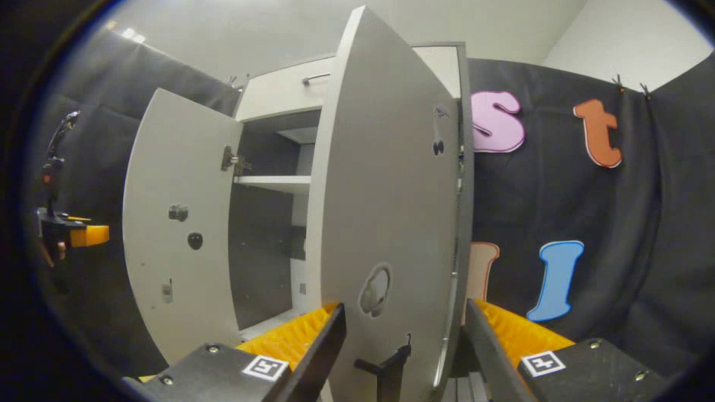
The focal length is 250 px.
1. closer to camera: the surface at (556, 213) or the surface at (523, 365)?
the surface at (523, 365)
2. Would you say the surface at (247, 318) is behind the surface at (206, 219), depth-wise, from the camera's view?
yes
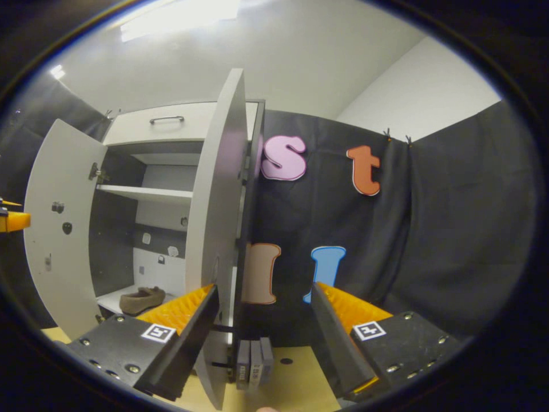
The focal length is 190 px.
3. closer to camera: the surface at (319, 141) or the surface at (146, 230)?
the surface at (146, 230)
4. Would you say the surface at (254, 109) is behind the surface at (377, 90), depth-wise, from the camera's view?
no
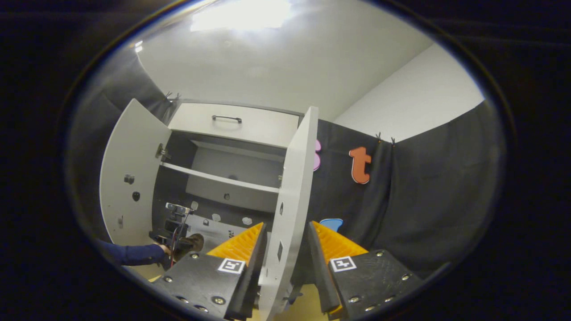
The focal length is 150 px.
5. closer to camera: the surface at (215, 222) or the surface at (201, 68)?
the surface at (215, 222)
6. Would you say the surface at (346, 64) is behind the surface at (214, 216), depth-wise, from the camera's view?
yes
